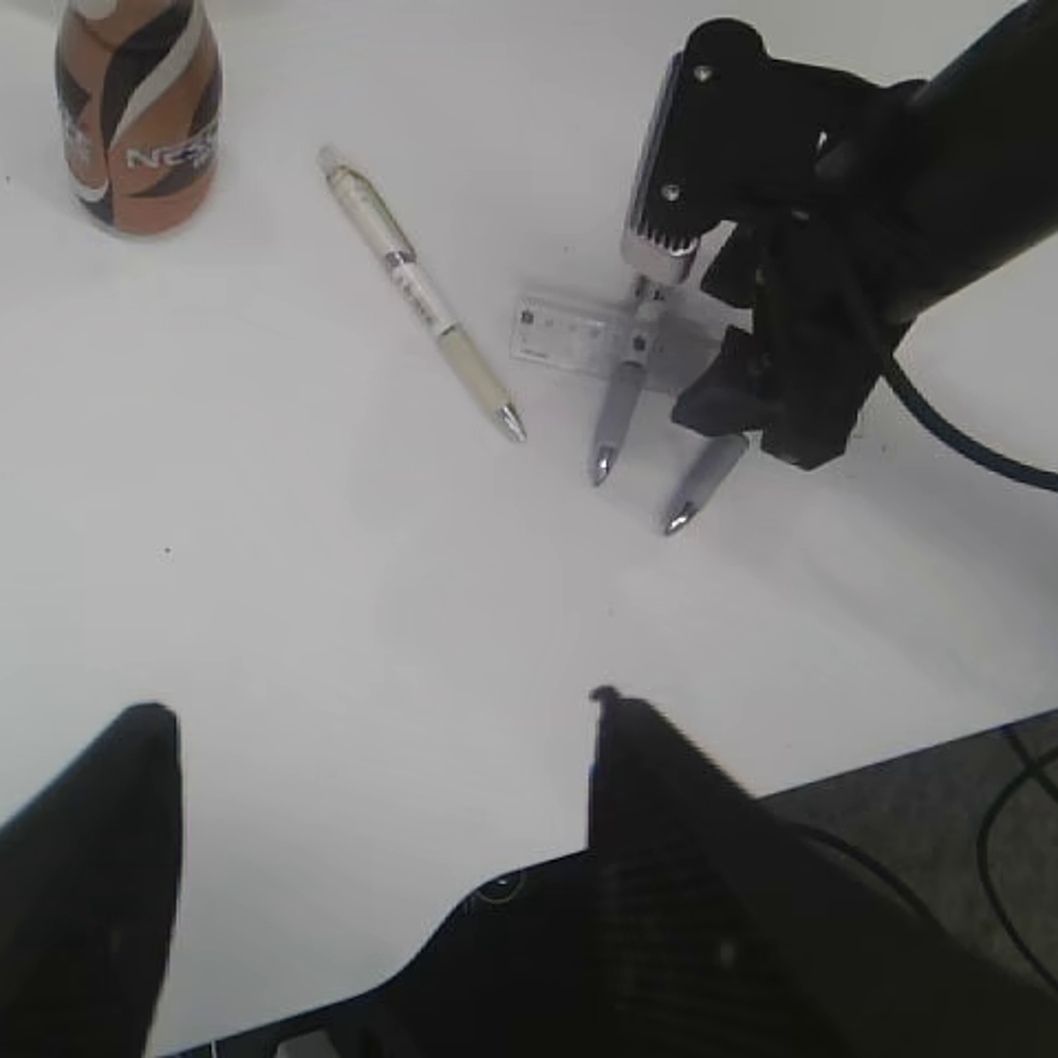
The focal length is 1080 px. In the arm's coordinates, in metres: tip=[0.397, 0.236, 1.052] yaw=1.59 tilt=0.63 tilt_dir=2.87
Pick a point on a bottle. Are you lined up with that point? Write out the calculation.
Bottle: at (135, 60)
Spot straight below the gripper: (214, 759)
Error right in the image ≈ -0.039 m
Error up in the image ≈ 0.213 m
Image right, in the arm's axes = (cos(yaw), sin(yaw)) = (cos(1.59), sin(1.59)) = (-0.019, 1.000)
Image up, in the arm's axes = (-sin(yaw), cos(yaw)) = (-1.000, -0.019)
Move = error right · image right + error up · image up = -0.039 · (-0.019, 1.000) + 0.213 · (-1.000, -0.019) = (-0.212, -0.043) m
Goal = tip + move = (0.397, 0.236) + (-0.212, -0.043) = (0.185, 0.193) m
Distance to move = √((-0.212)² + (-0.043)²) = 0.216 m
Lined up (within 0.02 m)? 0.216 ≥ 0.02, so no
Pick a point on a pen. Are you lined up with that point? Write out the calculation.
Pen: at (360, 199)
Spot straight below the gripper: (214, 759)
Error right in the image ≈ 0.051 m
Error up in the image ≈ 0.229 m
Image right, in the arm's axes = (cos(yaw), sin(yaw)) = (cos(1.59), sin(1.59)) = (-0.019, 1.000)
Image up, in the arm's axes = (-sin(yaw), cos(yaw)) = (-1.000, -0.019)
Move = error right · image right + error up · image up = 0.051 · (-0.019, 1.000) + 0.229 · (-1.000, -0.019) = (-0.230, 0.047) m
Goal = tip + move = (0.397, 0.236) + (-0.230, 0.047) = (0.167, 0.283) m
Distance to move = √((-0.230)² + 0.047²) = 0.235 m
Lined up (within 0.02 m)? 0.235 ≥ 0.02, so no
